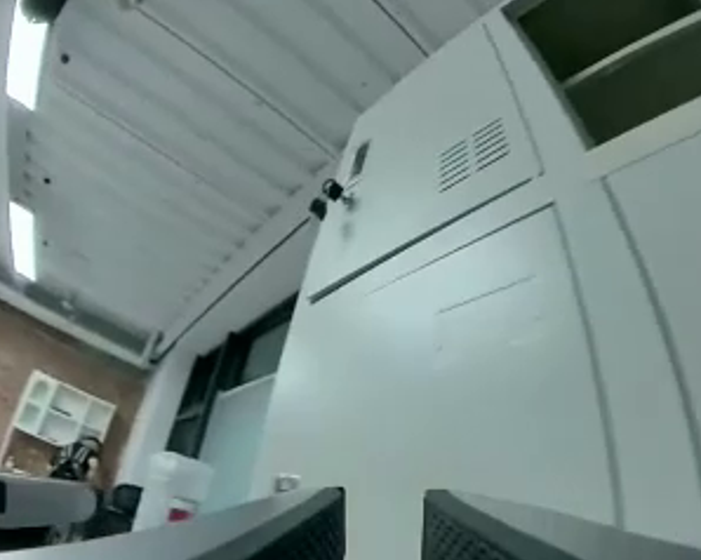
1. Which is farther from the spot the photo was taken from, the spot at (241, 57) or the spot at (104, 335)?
Comparing how far the spot at (241, 57) and the spot at (104, 335) are from the camera, the farther is the spot at (104, 335).
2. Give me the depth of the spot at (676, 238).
From where the picture was taken, the spot at (676, 238) is about 0.4 ft away.
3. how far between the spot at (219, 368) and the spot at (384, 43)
As the crow flies, the spot at (219, 368) to the spot at (384, 43) is 9.1 ft.
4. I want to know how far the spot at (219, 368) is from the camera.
From the lens, the spot at (219, 368) is about 10.1 ft away.
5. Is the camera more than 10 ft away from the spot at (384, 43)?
no
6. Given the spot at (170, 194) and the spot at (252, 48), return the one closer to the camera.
Comparing how far the spot at (170, 194) and the spot at (252, 48) are from the camera, the nearer is the spot at (252, 48).
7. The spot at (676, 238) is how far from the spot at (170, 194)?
The distance of the spot at (170, 194) from the spot at (676, 238) is about 8.8 ft.
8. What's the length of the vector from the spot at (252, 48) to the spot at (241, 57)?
The real-world distance between the spot at (252, 48) and the spot at (241, 57) is approximately 0.3 ft.
